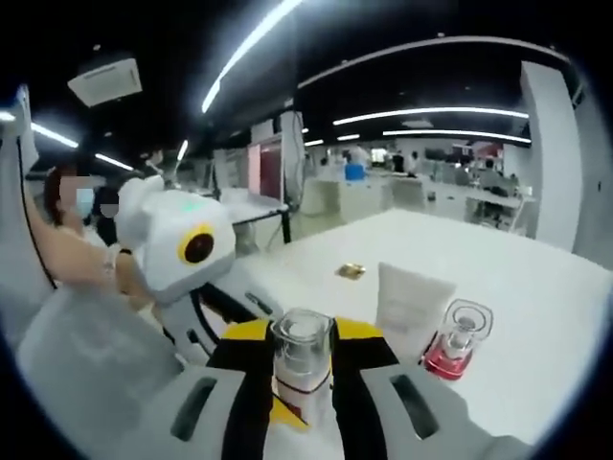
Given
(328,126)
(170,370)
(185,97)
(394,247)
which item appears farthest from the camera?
(328,126)

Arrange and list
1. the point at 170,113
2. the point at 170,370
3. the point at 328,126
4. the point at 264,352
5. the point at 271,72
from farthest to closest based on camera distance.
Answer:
the point at 328,126
the point at 170,113
the point at 271,72
the point at 170,370
the point at 264,352

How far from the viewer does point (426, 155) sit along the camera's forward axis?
149.57 inches

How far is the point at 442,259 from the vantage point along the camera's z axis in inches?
19.60

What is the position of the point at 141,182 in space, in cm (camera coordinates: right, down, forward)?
(-11.4, -3.4, 10.7)

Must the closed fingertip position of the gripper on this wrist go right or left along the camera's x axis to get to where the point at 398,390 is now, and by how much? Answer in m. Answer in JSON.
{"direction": "right", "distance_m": 0.020}

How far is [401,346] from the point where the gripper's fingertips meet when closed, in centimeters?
7.8

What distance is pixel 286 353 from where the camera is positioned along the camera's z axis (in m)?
0.090

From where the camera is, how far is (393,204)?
6.697ft

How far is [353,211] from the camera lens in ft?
9.500

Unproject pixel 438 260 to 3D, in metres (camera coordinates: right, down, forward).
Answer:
(0.395, 0.086, 0.497)

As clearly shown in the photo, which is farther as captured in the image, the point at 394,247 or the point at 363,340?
the point at 394,247

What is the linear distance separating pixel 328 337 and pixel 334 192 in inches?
124.66

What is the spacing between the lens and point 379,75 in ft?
8.834

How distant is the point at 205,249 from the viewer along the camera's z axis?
119 mm

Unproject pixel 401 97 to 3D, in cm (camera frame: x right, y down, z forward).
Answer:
(202.3, -274.1, 314.5)

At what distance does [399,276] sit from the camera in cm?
13.0

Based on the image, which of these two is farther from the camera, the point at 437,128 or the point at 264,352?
the point at 437,128

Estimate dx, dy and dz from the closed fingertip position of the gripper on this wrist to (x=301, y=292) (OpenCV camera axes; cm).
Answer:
(-1.6, 8.0, 30.4)

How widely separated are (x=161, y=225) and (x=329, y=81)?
14.060 ft

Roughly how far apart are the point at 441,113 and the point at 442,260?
4.488 metres

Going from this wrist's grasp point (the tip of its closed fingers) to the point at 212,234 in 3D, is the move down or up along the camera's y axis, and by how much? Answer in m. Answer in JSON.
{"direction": "up", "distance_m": 0.053}

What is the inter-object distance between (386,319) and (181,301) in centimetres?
15.6

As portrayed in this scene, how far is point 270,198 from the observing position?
71.7 centimetres

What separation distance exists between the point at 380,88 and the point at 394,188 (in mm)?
2648

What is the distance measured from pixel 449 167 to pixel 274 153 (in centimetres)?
429.9

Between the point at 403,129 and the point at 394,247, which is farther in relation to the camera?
the point at 403,129
